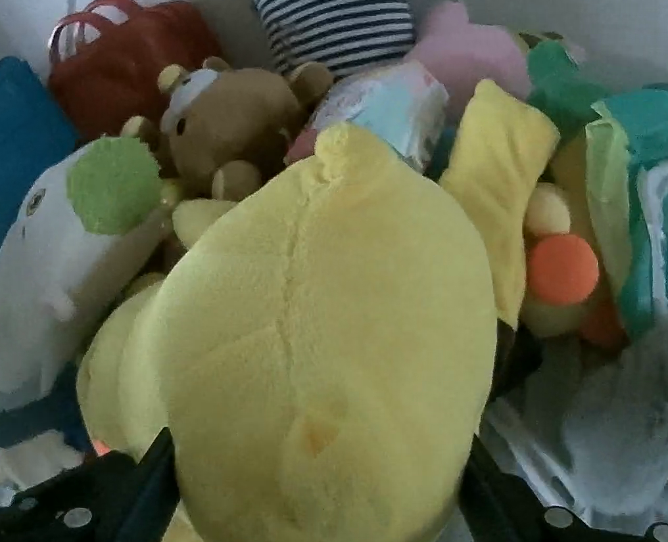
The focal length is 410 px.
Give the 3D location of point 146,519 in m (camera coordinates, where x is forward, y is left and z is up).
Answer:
(0.071, 0.043, -0.055)

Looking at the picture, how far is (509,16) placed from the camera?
38.4 centimetres

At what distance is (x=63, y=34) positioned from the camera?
0.442m

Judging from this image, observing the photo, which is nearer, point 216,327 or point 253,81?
point 216,327

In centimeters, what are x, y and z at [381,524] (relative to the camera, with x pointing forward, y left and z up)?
(8.2, -1.2, -5.9)

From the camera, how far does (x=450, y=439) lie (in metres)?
0.096

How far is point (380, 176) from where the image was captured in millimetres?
117

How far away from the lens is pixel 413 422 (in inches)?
3.65

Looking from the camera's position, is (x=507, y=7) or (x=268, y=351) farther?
(x=507, y=7)

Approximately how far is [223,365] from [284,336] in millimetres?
18

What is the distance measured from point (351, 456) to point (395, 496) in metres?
0.015

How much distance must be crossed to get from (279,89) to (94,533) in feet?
0.997

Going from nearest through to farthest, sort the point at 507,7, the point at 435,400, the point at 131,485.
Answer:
the point at 131,485 → the point at 435,400 → the point at 507,7

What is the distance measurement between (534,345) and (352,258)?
0.150 m

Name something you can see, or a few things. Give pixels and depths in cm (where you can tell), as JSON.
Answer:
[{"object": "striped-shirt doll", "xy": [333, 20], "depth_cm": 31.3}, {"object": "green tuft", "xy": [115, 185]}, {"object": "red bag", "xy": [129, 54], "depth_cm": 39.7}, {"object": "brown bear", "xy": [222, 119], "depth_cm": 28.1}]

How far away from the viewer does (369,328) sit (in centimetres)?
10.0

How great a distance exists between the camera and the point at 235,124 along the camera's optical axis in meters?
0.282

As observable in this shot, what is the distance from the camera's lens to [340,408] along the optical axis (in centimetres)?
9.0
